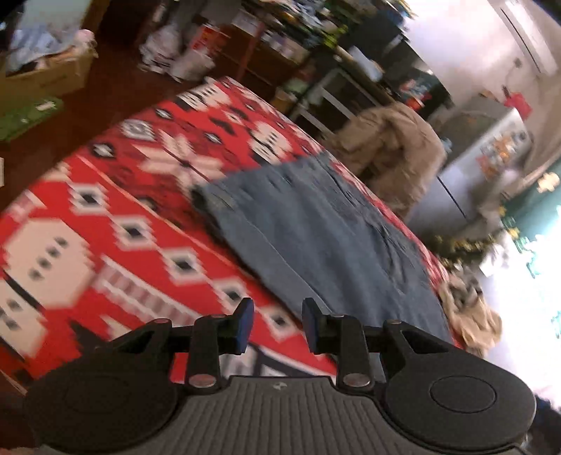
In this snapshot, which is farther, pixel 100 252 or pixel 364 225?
pixel 364 225

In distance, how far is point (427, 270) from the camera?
22.39 inches

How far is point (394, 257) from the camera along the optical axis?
0.410 meters

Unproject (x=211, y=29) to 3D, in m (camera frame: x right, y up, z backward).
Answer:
(-0.467, 1.450, -1.269)

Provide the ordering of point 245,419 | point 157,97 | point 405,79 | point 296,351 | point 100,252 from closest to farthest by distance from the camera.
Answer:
point 245,419 < point 100,252 < point 296,351 < point 157,97 < point 405,79

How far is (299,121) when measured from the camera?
5.811 ft

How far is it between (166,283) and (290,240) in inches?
5.17

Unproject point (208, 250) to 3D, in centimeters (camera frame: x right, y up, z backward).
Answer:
(-5.7, -0.5, -20.1)

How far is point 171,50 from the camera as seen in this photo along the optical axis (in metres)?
1.314

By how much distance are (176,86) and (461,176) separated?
76.20 inches

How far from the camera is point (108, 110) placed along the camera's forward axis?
879 mm

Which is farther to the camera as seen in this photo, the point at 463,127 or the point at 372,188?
the point at 463,127

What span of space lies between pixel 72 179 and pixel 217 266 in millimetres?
136

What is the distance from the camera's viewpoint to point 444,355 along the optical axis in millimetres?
65

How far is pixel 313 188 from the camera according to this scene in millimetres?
356

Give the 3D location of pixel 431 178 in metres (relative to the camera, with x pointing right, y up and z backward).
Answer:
(0.679, 0.295, -1.011)

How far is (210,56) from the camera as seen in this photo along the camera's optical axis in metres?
1.363

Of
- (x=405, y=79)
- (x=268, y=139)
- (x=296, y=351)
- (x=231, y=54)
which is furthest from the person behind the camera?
(x=405, y=79)

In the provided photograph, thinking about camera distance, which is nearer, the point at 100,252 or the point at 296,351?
the point at 100,252

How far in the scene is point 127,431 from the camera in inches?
1.48

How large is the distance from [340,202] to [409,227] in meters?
1.570

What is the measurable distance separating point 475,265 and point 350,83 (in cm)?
151.0

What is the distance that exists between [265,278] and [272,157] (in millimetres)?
216
